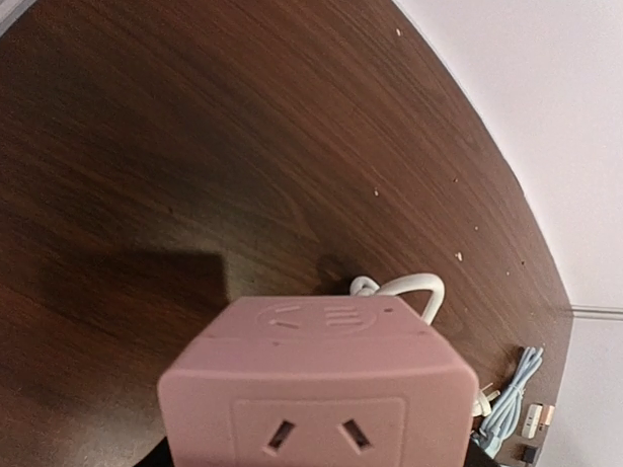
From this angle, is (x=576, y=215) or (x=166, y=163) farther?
(x=576, y=215)

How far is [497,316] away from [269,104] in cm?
35.1

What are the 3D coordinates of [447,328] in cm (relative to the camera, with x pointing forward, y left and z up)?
(28.4, -12.3, -8.6)

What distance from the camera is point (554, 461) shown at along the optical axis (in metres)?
0.607

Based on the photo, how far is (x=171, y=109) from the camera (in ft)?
0.487

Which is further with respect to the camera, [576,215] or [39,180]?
[576,215]

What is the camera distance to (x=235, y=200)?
0.552ft

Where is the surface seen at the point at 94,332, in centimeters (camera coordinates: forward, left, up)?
(12.3, 9.4, -4.2)

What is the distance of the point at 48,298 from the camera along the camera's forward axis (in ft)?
0.367

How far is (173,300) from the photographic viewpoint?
0.146 meters

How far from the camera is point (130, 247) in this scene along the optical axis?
13.6cm

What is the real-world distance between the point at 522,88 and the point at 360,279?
30.3 cm

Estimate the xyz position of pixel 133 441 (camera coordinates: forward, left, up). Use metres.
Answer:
(0.126, 0.086, -0.098)

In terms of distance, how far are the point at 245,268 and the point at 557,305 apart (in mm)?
704

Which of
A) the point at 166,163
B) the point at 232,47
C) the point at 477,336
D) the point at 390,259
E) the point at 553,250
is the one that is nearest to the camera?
the point at 166,163

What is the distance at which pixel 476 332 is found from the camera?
323mm

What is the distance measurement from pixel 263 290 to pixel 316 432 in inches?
4.91

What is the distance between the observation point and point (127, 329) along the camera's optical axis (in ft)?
0.434

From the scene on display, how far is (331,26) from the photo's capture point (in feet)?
0.703

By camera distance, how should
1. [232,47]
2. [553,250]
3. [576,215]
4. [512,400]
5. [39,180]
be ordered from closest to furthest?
[39,180], [232,47], [512,400], [576,215], [553,250]

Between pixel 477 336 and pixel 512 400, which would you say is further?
pixel 512 400

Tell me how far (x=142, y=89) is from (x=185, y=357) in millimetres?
134

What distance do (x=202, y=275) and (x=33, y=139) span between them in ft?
0.333
